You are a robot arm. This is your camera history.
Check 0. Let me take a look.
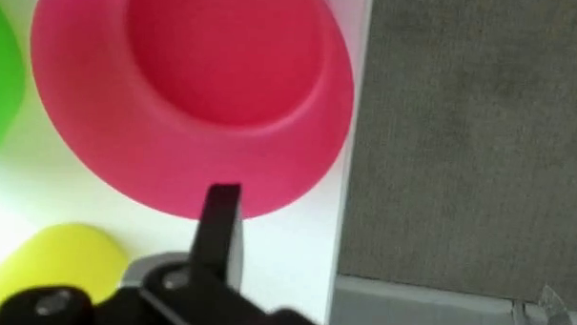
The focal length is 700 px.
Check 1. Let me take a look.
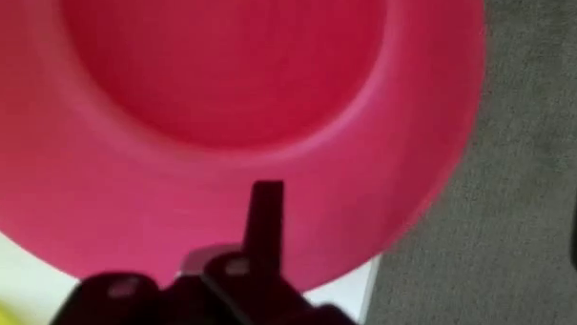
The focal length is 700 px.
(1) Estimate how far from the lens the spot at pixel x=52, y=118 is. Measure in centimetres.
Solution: 19.0 cm
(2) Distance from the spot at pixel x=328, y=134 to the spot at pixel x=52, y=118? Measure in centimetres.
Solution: 7.4 cm
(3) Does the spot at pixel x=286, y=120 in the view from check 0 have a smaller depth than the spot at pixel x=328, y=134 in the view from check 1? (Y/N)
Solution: N
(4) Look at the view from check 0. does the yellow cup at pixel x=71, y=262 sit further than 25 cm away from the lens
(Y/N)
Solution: Y
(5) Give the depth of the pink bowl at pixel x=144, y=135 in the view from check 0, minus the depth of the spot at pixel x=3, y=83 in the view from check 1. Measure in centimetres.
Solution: 11.9 cm
